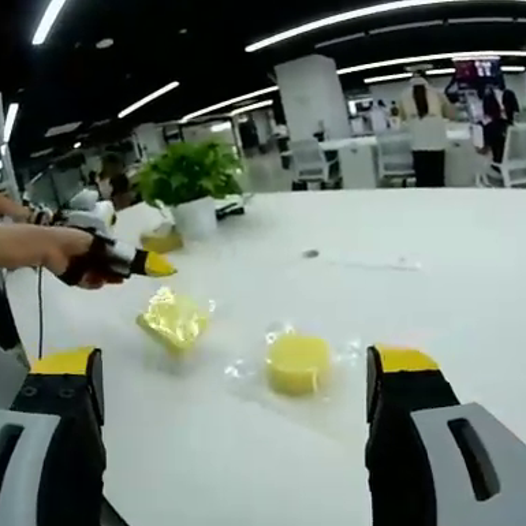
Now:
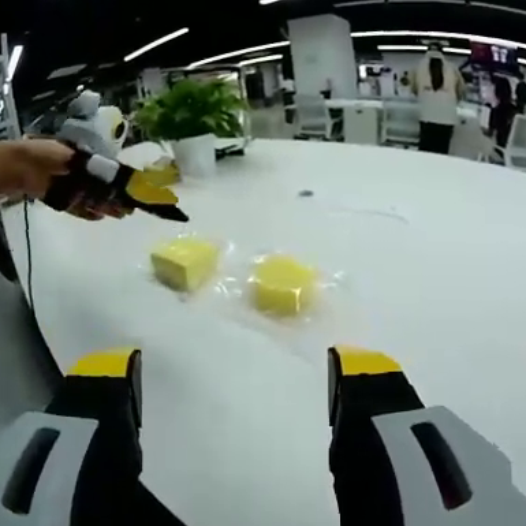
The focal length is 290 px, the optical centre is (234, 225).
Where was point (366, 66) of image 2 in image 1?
[355, 101]
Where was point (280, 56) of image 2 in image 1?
[271, 102]
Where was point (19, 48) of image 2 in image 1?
[15, 106]
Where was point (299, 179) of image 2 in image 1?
[303, 238]
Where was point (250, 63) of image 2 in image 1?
[242, 111]
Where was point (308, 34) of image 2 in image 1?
[295, 77]
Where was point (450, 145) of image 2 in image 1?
[445, 170]
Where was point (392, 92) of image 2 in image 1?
[384, 125]
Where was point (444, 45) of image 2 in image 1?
[428, 69]
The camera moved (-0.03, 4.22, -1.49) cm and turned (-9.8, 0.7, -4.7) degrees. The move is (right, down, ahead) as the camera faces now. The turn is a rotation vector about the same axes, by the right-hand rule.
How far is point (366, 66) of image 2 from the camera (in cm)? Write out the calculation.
Match in image 1: (355, 101)
Lens distortion: too large to triangulate
Depth by eye ≈ 501.5 cm
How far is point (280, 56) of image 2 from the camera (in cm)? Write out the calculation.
Match in image 1: (271, 102)
Lens distortion: too large to triangulate
Depth by eye ≈ 507.0 cm
